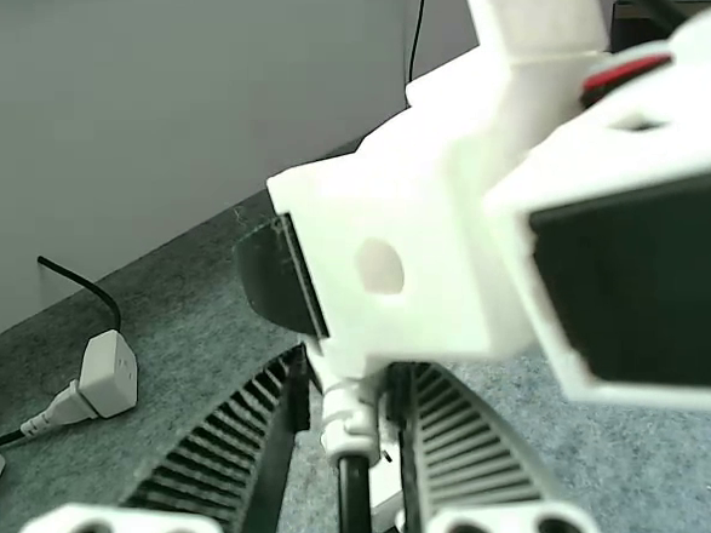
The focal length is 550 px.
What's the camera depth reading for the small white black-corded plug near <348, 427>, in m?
0.112m
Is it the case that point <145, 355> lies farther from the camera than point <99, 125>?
no
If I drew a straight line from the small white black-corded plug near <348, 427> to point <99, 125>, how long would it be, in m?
0.544m
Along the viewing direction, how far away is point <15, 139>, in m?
0.516m
